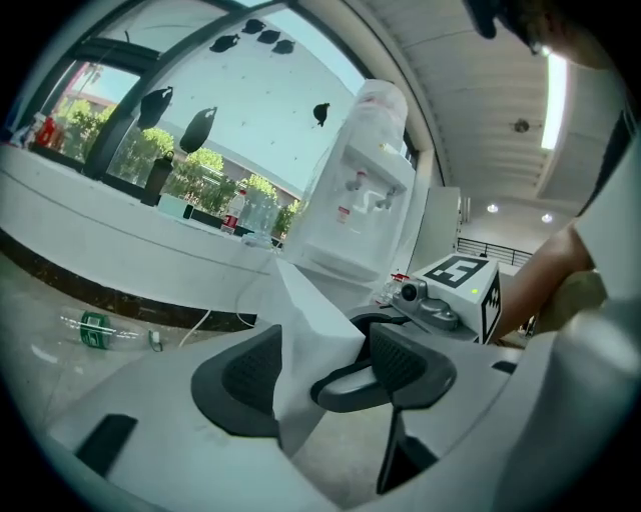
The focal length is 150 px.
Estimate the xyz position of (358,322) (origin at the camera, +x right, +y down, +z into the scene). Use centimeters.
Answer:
(3.6, 7.1, 14.9)

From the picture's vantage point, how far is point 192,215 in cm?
57.9

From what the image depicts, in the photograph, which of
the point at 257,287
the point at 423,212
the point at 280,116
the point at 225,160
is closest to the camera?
the point at 257,287

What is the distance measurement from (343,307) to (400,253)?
66.71 inches

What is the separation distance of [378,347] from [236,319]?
2.130 ft

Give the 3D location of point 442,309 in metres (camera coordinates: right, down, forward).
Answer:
(0.101, 0.047, 0.106)

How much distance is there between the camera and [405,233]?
1827mm

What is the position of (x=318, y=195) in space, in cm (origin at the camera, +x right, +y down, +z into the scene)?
(-1.2, -14.2, 34.5)

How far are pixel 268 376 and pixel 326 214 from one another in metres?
0.35

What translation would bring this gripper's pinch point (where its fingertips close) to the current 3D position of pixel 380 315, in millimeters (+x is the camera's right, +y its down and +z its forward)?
(50, 10, 36)

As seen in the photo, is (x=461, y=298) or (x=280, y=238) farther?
(x=280, y=238)

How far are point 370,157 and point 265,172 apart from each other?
0.69 metres

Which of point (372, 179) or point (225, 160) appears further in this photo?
point (225, 160)

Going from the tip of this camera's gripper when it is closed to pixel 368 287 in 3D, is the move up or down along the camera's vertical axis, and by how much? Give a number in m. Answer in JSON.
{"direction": "down", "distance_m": 0.039}

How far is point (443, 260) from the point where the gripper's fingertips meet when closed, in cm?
14.6

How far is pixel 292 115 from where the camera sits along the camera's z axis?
79.4 centimetres

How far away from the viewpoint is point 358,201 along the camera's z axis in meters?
0.41

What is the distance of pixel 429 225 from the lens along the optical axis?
1.65 meters

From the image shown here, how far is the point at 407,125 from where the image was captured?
1583 mm

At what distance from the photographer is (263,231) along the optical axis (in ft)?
2.96

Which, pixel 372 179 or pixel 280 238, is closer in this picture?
pixel 372 179

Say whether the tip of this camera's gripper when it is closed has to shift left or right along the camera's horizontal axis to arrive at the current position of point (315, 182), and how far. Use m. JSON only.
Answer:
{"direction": "left", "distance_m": 0.028}

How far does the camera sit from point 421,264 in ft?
5.26

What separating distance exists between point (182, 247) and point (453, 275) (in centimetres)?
63.6

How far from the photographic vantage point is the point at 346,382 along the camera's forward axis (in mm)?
75

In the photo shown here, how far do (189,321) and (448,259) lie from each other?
73.4cm

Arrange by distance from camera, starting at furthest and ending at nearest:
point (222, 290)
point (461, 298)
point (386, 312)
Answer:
1. point (222, 290)
2. point (386, 312)
3. point (461, 298)
